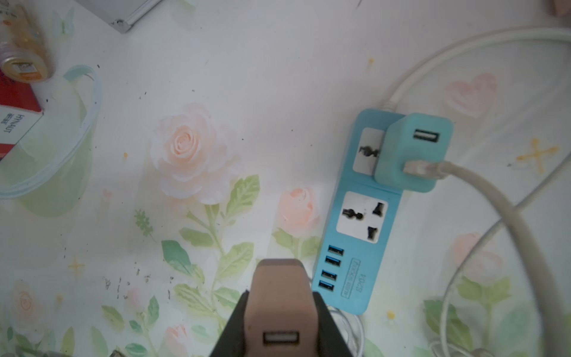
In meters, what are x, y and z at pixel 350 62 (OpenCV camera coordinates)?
(0.067, -0.110, 0.190)

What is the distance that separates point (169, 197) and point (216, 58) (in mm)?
162

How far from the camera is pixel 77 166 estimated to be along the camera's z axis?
28.0 centimetres

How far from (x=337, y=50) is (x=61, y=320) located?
521mm

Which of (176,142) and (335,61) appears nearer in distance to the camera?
(335,61)

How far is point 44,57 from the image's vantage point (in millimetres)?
275

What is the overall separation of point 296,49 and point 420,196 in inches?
7.02

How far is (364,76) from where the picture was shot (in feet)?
0.618

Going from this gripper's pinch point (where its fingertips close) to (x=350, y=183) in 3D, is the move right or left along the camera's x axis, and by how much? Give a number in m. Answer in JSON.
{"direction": "right", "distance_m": 0.059}

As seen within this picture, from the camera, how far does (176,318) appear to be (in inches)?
10.22

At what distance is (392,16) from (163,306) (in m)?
0.395

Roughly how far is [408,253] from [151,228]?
298mm

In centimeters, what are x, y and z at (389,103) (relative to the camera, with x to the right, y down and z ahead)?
(10.1, -7.1, 18.4)

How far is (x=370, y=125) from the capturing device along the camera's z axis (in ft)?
0.531

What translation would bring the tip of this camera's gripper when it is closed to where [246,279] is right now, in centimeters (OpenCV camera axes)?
(-4.0, 5.0, 13.7)

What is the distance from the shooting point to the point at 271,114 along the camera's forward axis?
0.212 meters

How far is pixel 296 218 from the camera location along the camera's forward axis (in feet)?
0.699

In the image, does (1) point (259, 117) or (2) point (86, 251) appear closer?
(1) point (259, 117)

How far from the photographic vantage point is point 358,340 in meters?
0.207

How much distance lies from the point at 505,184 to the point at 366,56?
0.157m

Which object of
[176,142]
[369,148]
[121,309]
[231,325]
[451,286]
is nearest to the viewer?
[231,325]

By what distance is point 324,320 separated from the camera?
0.075 metres

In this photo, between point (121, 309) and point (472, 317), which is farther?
point (121, 309)

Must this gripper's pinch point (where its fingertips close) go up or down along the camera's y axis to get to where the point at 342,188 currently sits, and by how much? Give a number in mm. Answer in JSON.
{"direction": "up", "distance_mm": 49}

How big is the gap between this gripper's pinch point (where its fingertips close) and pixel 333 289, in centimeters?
10.2

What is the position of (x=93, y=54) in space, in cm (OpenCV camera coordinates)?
(-24.3, -16.0, 26.0)

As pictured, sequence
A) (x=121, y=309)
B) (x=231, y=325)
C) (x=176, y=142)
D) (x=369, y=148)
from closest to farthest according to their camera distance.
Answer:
(x=231, y=325) → (x=369, y=148) → (x=176, y=142) → (x=121, y=309)
